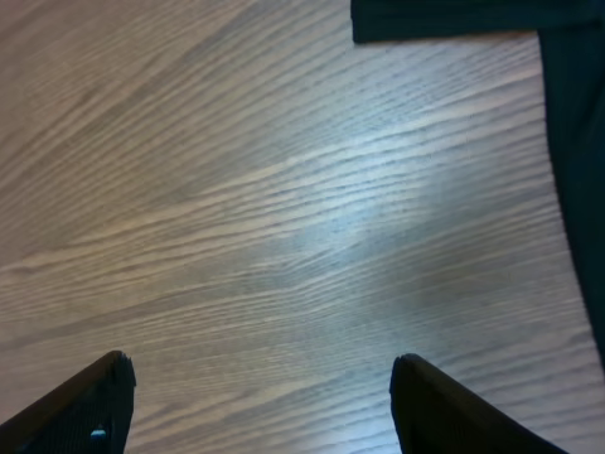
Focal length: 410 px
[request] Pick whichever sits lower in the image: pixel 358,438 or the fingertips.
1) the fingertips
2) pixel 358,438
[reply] 2
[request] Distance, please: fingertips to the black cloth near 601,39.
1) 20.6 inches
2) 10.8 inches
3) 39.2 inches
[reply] 2
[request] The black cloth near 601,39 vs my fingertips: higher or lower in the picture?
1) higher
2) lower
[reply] 1
